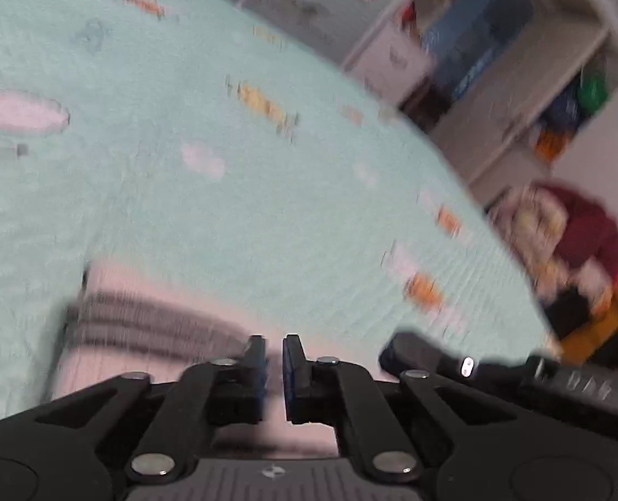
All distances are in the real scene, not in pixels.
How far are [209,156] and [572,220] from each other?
60.58 inches

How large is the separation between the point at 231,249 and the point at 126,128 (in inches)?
5.87

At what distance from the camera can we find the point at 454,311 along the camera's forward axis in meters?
0.526

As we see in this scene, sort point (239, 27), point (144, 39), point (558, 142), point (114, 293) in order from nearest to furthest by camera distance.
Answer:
point (114, 293)
point (144, 39)
point (239, 27)
point (558, 142)

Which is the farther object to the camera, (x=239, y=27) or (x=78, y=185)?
(x=239, y=27)

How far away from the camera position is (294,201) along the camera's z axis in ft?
1.438

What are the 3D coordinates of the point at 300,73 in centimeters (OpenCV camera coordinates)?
(-1.6, -42.6, 92.7)

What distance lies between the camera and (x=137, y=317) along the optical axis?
0.157 m

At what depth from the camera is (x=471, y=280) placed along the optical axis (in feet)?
2.210

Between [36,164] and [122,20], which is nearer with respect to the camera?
[36,164]

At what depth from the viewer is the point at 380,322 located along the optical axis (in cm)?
38.6

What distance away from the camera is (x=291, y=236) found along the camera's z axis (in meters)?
0.386

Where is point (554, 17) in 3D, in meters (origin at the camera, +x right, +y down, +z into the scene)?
(1.932, -1.754, 2.360)

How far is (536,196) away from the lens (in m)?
1.549

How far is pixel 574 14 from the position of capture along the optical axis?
215.8 centimetres

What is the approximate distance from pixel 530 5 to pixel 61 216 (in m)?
4.143

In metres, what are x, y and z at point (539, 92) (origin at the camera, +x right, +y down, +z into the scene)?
(1.532, -1.022, 2.249)

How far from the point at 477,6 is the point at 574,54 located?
2222mm

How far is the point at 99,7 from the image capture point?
486 mm

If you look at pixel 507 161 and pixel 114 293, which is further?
pixel 507 161

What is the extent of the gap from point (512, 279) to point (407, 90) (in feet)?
5.560

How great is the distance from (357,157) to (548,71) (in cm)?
240.5

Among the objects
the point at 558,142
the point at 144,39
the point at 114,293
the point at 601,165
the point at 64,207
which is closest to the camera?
the point at 114,293
